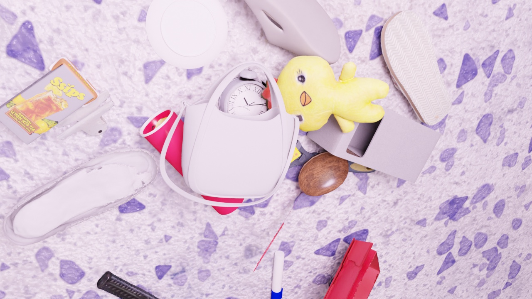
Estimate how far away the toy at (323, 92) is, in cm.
65.7
